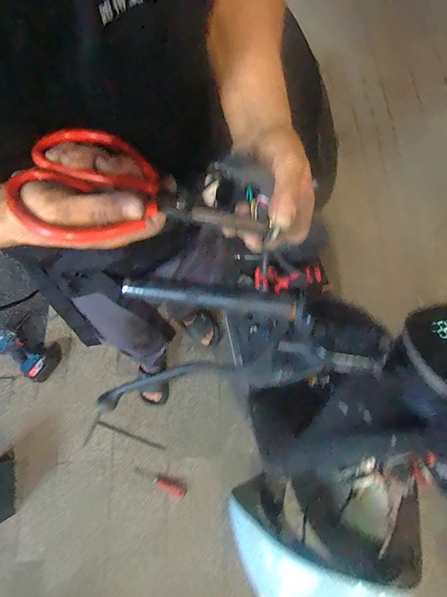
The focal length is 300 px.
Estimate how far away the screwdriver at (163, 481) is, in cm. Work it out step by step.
Opposite edges: (134, 470), (186, 492)
Real size parallel to the image plane: about 19.5 cm
Apparent size = sqrt((186 - 134)^2 + (492 - 470)^2) = 56 px
Distance from the camera = focal length * real size / apparent size = 300 * 19.5 / 56 = 104.5 cm
